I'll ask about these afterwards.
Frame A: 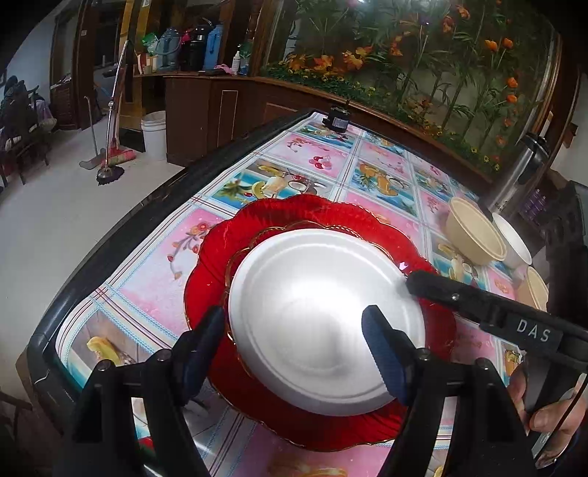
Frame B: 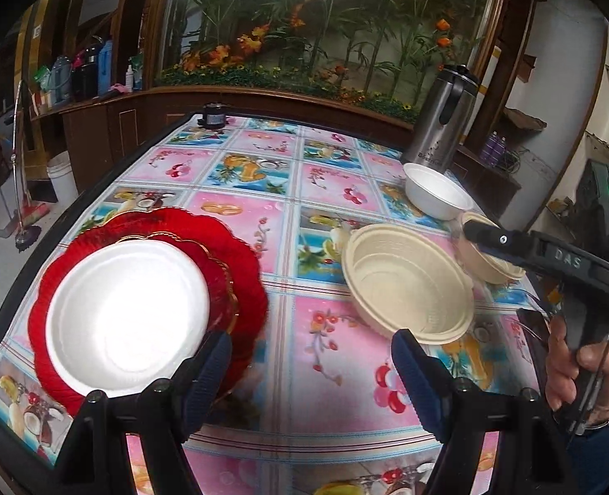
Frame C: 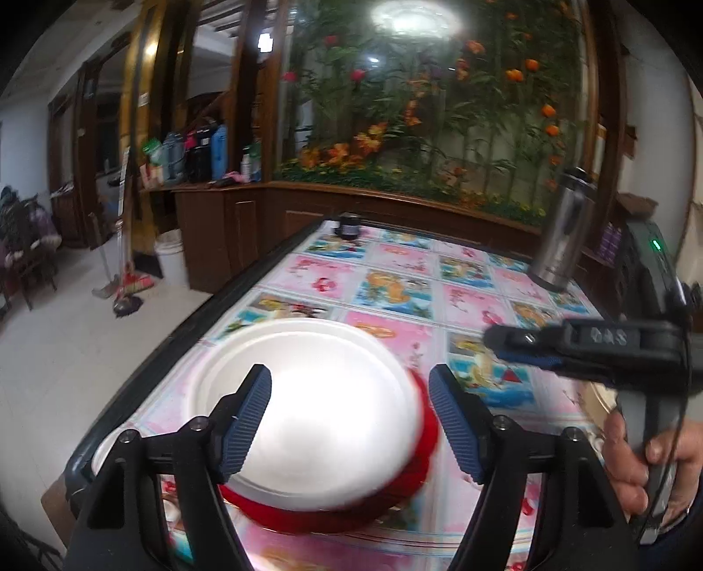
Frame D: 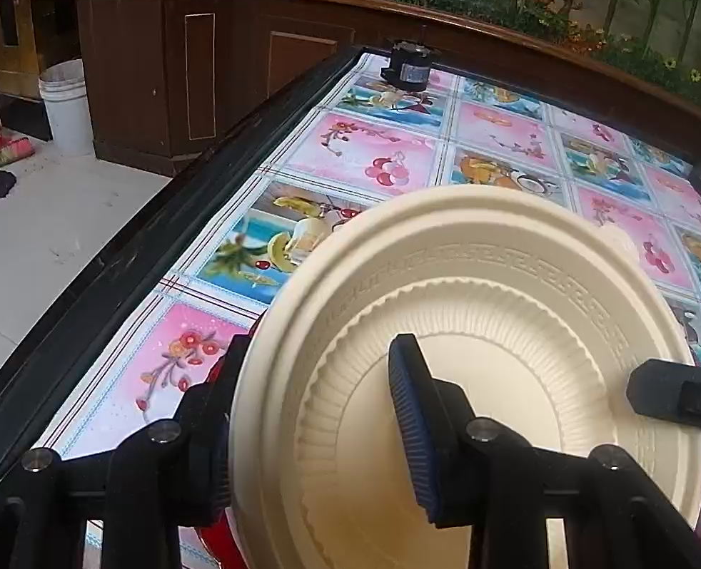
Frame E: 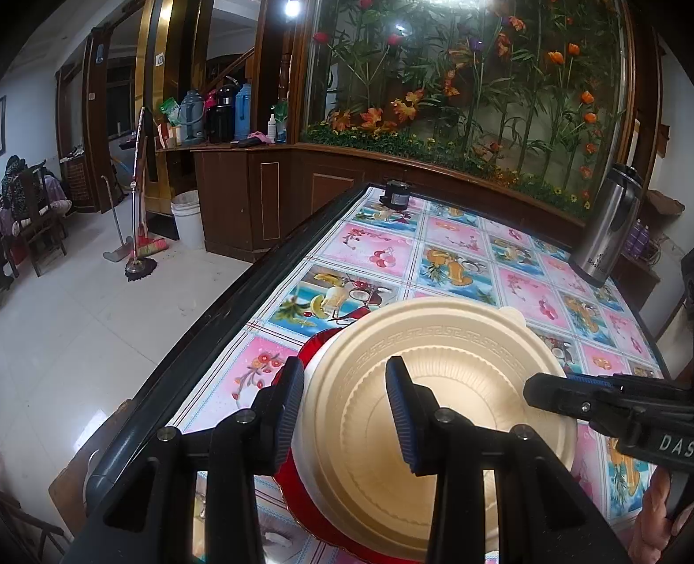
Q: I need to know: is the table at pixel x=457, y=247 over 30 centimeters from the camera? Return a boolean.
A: True
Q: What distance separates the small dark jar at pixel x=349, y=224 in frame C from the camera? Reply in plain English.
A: Roughly 62.7 centimeters from the viewpoint.
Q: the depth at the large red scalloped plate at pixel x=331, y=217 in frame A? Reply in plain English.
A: 21.5 centimeters, roughly.
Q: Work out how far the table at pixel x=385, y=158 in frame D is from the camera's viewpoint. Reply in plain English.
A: Estimated at 40.6 centimeters.
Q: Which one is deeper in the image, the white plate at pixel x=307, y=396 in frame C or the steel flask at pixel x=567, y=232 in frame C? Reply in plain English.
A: That would be the steel flask.
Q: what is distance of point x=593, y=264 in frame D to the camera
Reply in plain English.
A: It's about 13.3 centimeters away.
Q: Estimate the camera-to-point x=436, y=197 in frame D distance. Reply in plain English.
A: 13.0 centimeters.
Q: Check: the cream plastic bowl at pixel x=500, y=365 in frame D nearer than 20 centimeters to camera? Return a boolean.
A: True
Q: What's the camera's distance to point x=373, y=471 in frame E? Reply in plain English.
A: The depth is 10.9 centimeters.
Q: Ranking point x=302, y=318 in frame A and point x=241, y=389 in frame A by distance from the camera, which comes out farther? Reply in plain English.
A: Point x=302, y=318 in frame A is further away.
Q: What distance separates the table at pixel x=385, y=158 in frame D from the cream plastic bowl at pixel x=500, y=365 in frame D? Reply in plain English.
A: ~29.8 centimeters
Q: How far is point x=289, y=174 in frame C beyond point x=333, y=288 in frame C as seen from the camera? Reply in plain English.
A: by 93.7 centimeters
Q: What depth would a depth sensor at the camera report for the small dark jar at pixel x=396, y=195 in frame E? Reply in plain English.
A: It's about 56.9 centimeters away.
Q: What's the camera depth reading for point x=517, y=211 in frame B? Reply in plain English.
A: It's roughly 128.3 centimeters from the lens.
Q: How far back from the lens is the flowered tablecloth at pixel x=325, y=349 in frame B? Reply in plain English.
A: Depth: 20.2 centimeters.
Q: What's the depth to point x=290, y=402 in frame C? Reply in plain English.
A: I'd say 18.7 centimeters.
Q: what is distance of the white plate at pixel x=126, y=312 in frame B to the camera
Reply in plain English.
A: 16.4 centimeters from the camera.
